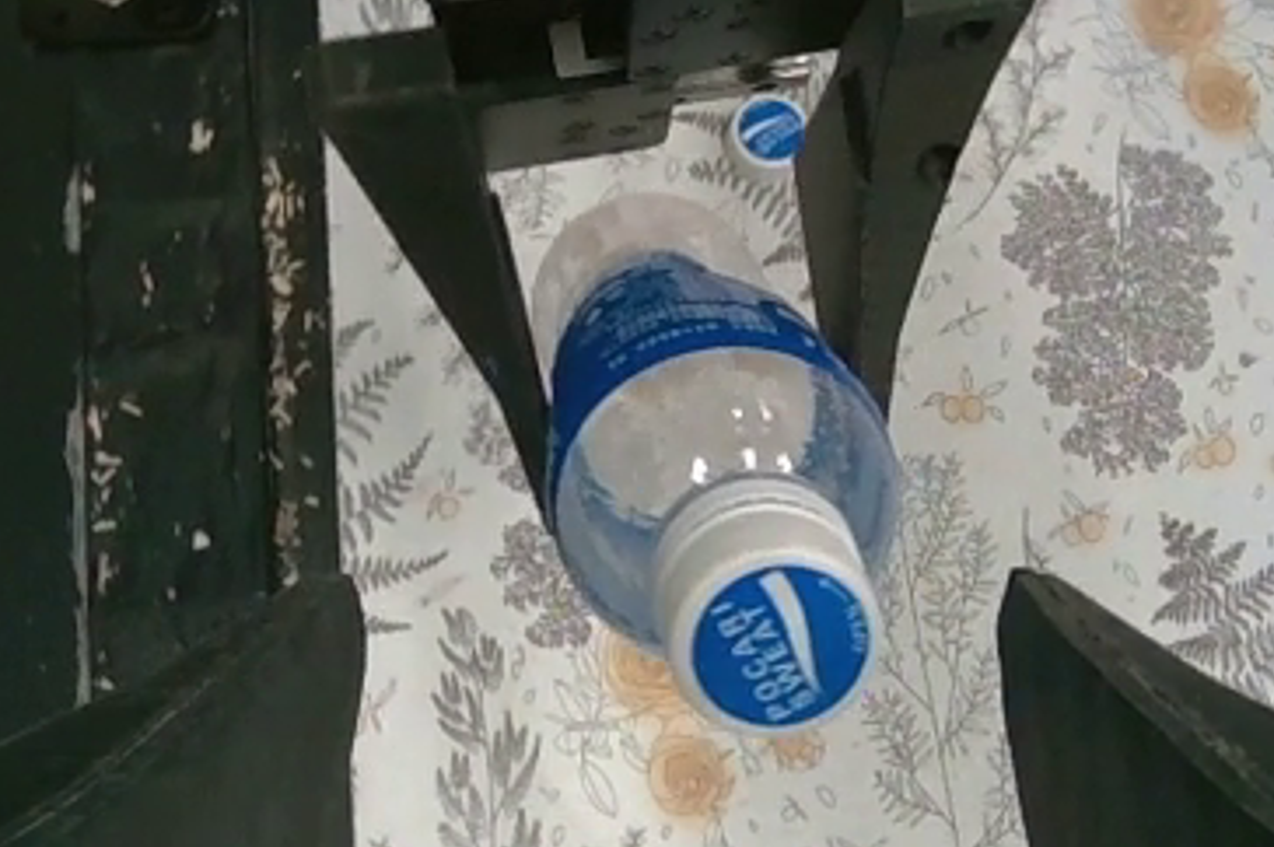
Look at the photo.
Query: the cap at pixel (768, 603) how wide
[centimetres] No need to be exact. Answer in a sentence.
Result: In reality, the cap at pixel (768, 603) is 3 centimeters wide.
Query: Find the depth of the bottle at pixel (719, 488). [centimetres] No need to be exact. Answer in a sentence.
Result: Relative to the camera, the bottle at pixel (719, 488) sits at a depth of 20 centimeters.
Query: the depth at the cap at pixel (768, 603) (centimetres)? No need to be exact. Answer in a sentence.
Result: The depth of the cap at pixel (768, 603) is 18 centimeters.
